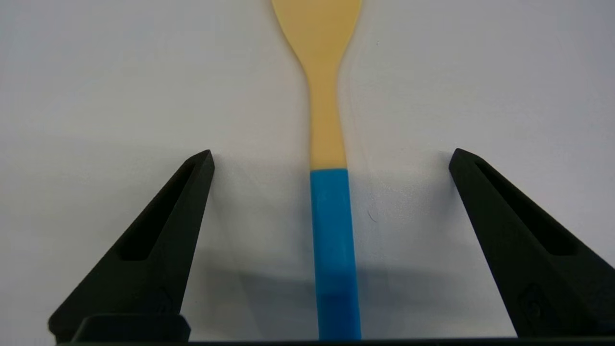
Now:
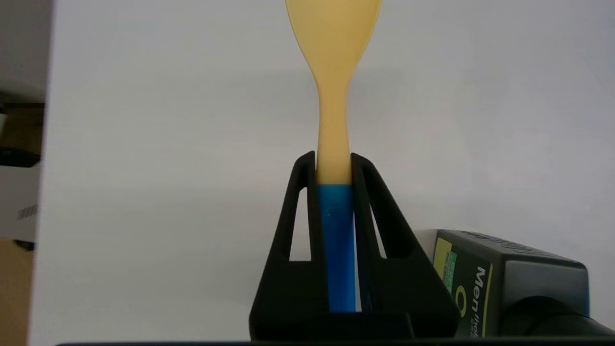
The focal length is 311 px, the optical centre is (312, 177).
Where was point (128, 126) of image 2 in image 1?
out of view
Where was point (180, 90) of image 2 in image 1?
out of view
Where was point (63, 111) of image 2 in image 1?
out of view
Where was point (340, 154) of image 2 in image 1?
moved
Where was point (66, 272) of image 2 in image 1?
out of view
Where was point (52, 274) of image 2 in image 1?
out of view
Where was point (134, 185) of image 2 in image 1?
out of view
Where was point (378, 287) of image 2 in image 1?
on the gripper
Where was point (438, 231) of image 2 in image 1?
out of view
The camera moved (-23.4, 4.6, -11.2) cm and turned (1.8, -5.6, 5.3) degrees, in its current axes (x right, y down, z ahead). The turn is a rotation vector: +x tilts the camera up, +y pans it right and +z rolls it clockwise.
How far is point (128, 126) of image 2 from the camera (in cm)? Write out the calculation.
Match in image 1: out of view, so can't triangulate
Estimated depth: about 26.6 cm
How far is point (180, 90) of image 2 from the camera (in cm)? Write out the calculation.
Match in image 1: out of view, so can't triangulate
Estimated depth: about 26.3 cm
